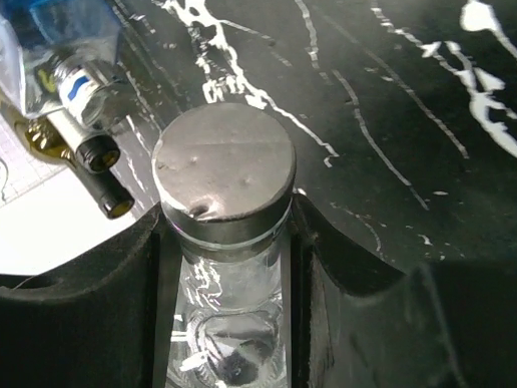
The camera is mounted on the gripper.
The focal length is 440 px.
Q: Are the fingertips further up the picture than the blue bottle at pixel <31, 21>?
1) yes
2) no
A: 2)
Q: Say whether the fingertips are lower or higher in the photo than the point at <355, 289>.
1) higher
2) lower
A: 1)
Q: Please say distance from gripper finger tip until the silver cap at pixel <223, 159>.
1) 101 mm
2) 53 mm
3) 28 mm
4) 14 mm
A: 2)
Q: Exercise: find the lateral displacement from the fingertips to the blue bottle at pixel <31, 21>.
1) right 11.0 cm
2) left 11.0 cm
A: 2)
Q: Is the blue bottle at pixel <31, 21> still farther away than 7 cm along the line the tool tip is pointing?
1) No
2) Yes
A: 2)
